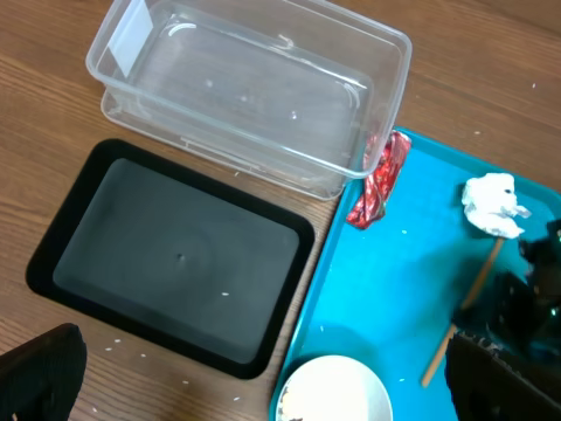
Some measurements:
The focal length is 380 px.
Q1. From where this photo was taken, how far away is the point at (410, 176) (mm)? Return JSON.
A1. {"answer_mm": 500}

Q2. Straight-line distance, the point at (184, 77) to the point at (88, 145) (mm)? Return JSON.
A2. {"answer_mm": 147}

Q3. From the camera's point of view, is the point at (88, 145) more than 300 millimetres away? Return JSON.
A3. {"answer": true}

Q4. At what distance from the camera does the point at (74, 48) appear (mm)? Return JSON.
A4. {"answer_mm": 476}

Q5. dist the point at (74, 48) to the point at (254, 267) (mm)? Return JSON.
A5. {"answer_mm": 362}

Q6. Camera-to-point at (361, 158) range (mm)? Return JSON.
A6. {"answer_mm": 452}

